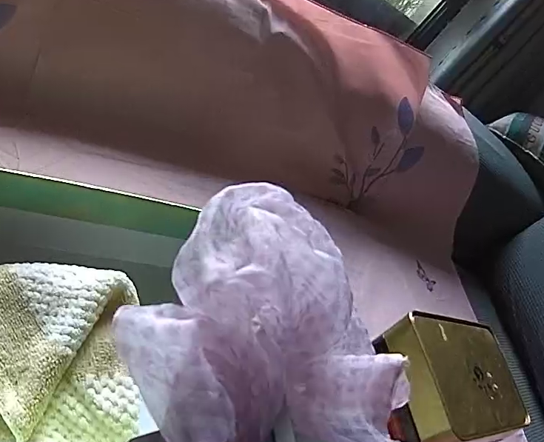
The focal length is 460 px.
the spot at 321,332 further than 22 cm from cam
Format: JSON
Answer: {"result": false}
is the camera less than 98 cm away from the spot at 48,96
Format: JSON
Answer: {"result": true}
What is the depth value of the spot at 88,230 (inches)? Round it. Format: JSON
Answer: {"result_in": 13}
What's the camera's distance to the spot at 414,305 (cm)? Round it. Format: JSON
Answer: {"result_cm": 61}
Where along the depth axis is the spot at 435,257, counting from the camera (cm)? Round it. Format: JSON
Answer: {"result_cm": 78}
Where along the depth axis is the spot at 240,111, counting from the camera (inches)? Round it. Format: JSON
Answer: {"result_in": 22}
